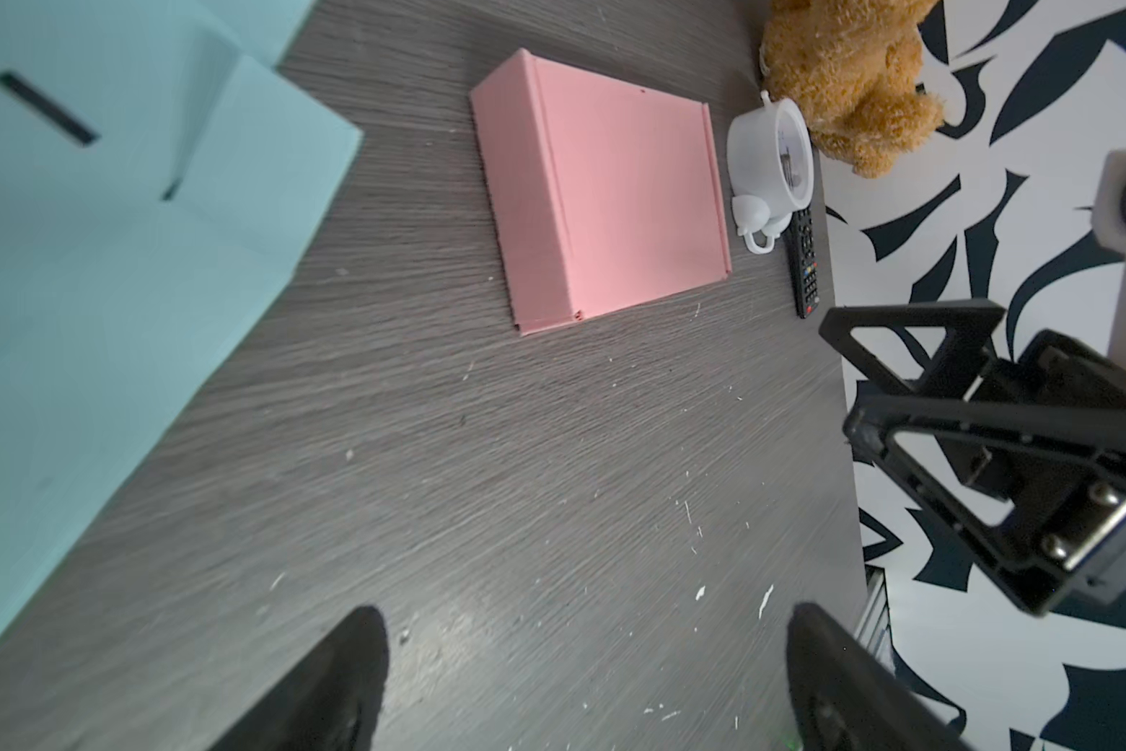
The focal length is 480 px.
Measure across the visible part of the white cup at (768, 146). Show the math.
Actual size ≈ 14.6 cm
Edges: (762, 91), (778, 237)
Apparent size = sqrt((778 - 762)^2 + (237 - 91)^2) = 147 px
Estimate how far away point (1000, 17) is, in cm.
51.6
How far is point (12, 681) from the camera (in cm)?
11.8
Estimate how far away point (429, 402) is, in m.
0.203
